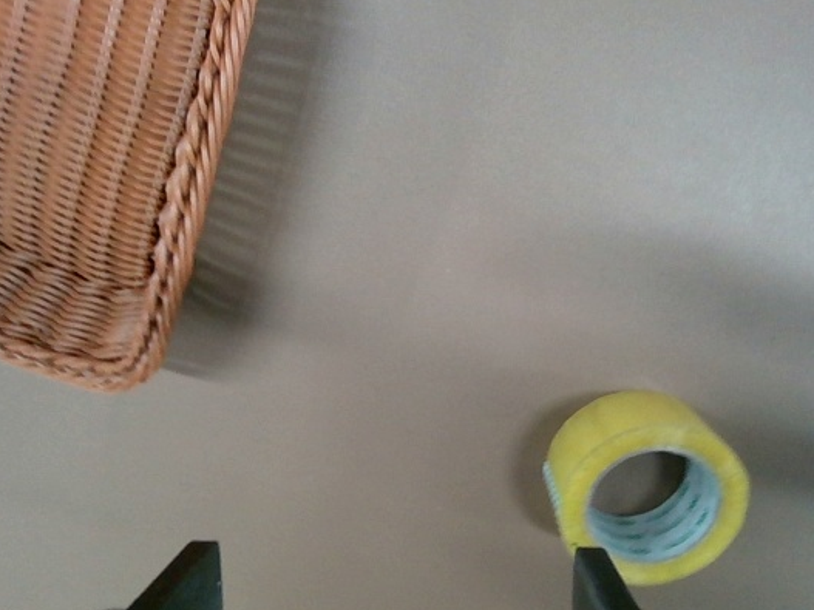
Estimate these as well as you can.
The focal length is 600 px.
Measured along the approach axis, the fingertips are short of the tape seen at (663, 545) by 204 millimetres.
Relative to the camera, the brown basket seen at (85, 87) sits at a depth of 313 millimetres.
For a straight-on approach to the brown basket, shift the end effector 175 millimetres left and 189 millimetres up.
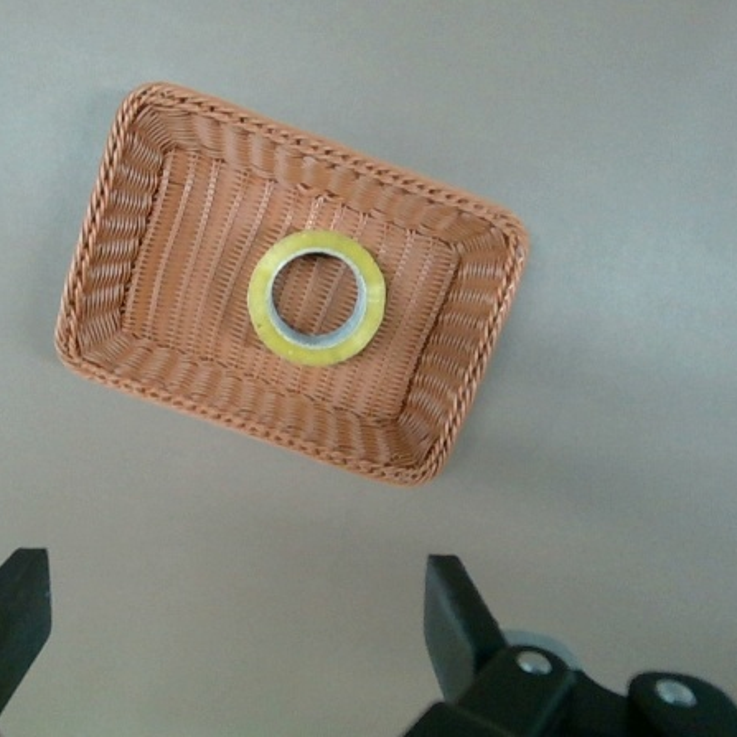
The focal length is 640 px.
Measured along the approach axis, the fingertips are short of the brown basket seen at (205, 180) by 408 millimetres.
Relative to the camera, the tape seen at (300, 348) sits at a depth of 530 millimetres.
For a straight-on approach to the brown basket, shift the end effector 54 millimetres left and 173 millimetres up.
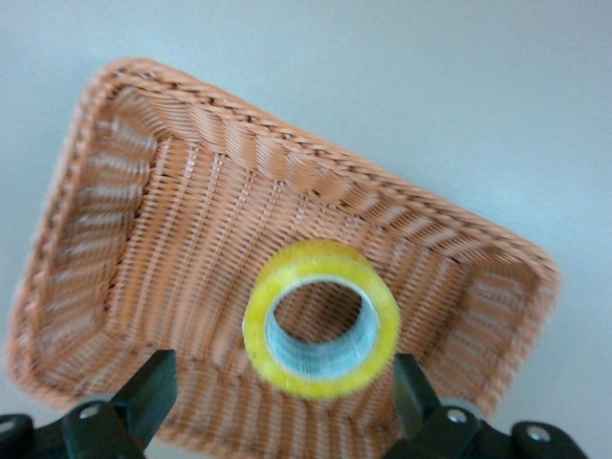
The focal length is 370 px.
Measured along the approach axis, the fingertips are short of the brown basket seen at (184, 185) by 130 millimetres.
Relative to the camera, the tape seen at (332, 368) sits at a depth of 286 millimetres.
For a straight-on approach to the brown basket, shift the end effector 86 millimetres left and 88 millimetres up.
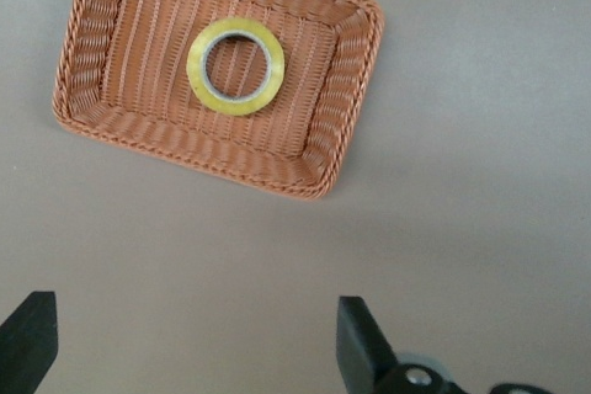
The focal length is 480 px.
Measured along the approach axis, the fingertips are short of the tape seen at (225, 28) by 396 millimetres.
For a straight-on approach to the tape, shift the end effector 7 millimetres right and 157 millimetres up.
